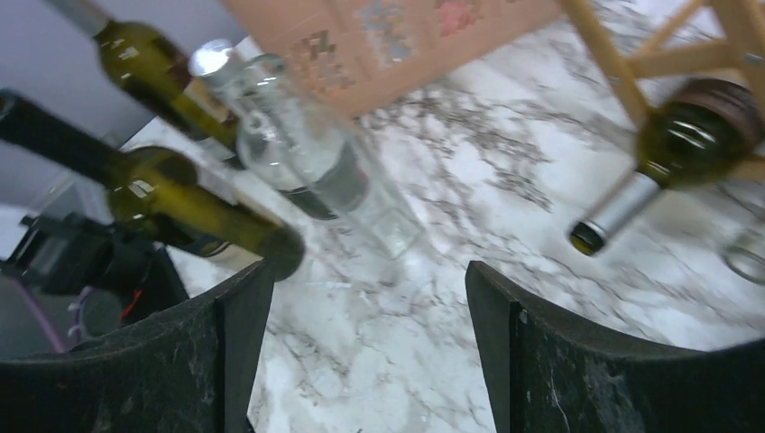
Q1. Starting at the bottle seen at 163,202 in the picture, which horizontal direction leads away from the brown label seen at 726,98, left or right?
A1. left

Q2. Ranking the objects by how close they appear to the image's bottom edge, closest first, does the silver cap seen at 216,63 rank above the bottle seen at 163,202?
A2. no

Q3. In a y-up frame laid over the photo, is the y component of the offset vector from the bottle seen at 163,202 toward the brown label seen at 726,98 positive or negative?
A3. positive

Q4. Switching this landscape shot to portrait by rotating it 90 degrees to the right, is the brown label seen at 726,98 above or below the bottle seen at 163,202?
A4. below

